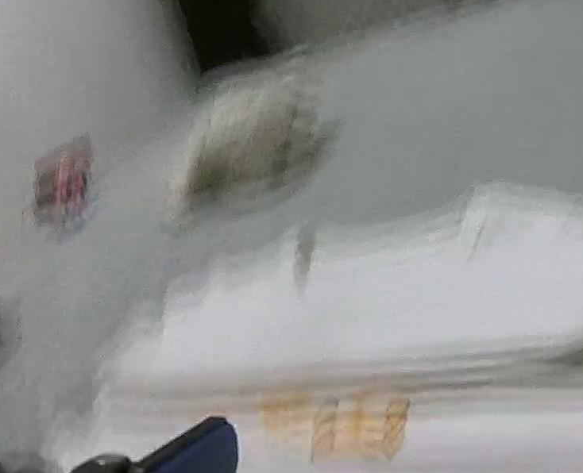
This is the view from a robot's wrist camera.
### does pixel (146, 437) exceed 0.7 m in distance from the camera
no

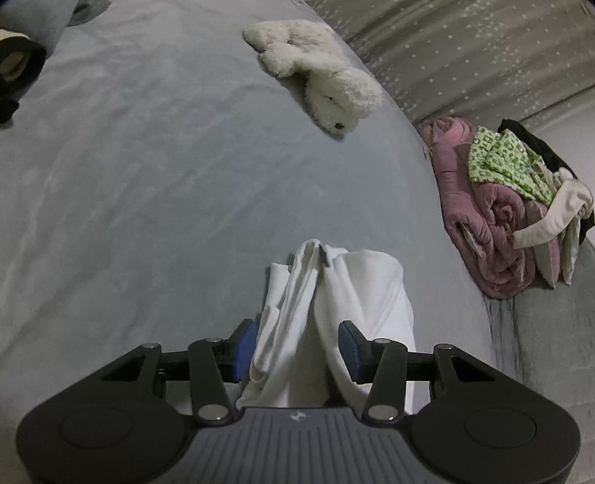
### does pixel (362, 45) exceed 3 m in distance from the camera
no

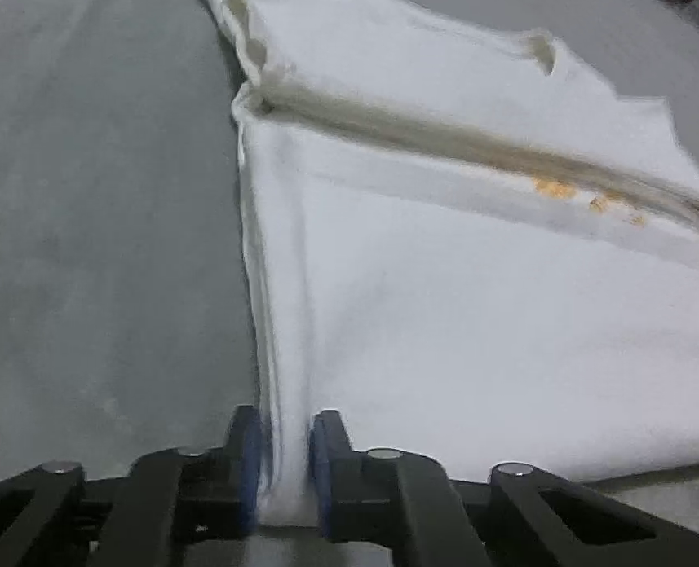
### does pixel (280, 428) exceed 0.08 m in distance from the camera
yes

